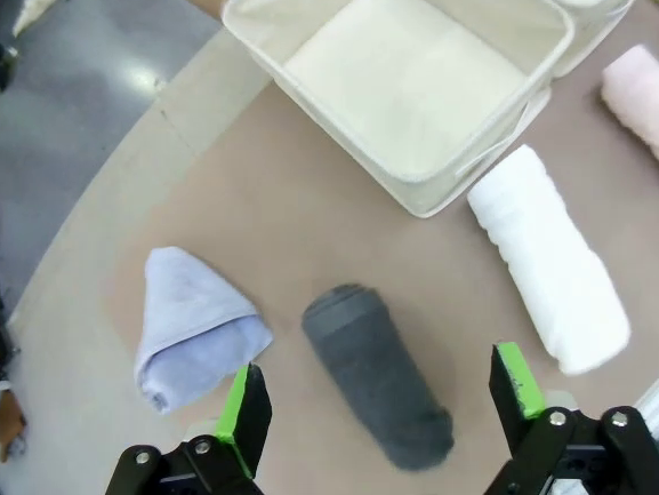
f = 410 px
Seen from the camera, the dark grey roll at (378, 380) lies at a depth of 372 millimetres.
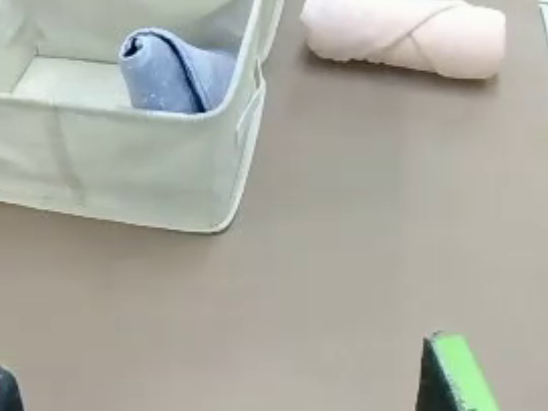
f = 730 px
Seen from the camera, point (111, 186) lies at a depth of 616 millimetres.
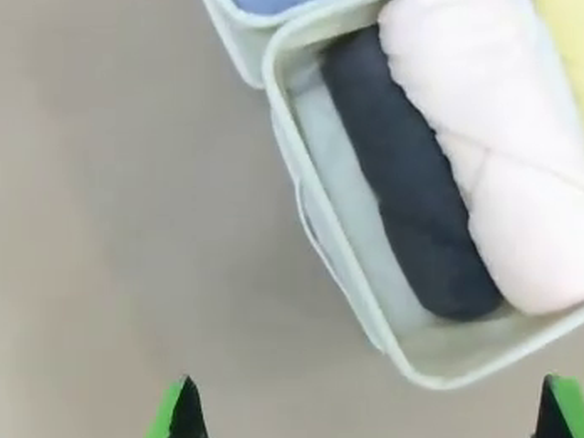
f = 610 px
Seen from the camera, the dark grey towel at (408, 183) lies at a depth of 383 millimetres.
